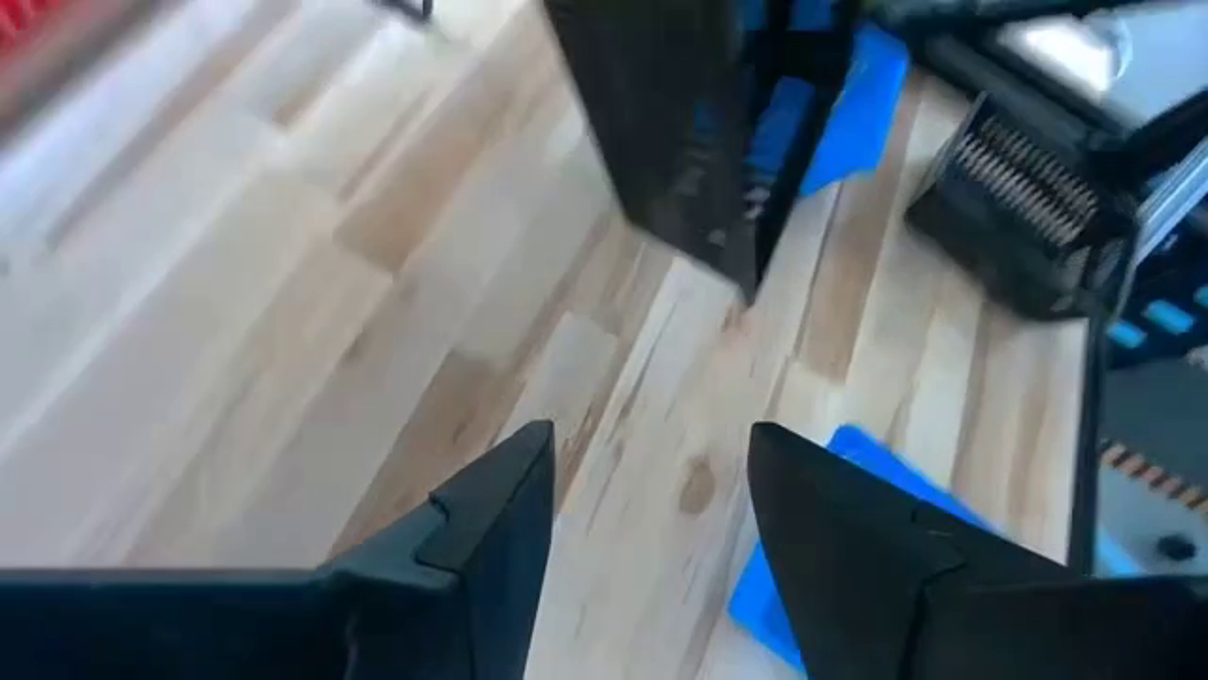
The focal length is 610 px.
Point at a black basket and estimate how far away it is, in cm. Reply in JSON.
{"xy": [1063, 214], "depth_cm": 47.1}
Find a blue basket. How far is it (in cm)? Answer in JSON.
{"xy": [757, 611], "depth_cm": 31.7}
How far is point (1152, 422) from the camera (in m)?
1.460
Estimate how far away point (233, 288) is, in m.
0.300
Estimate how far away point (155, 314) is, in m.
0.286
